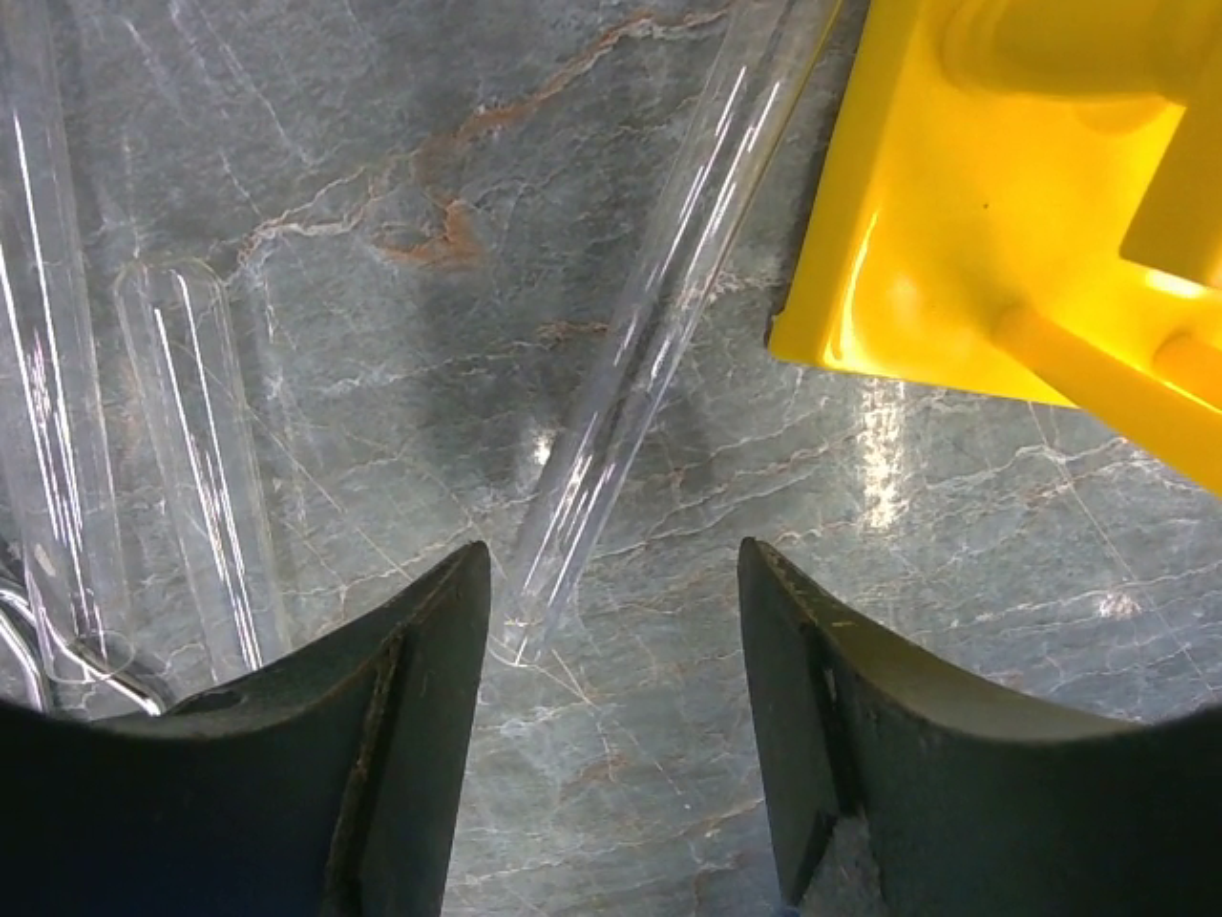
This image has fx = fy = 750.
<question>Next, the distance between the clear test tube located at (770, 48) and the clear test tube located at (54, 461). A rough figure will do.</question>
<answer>0.17 m</answer>
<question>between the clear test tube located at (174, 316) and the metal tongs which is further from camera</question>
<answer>the metal tongs</answer>
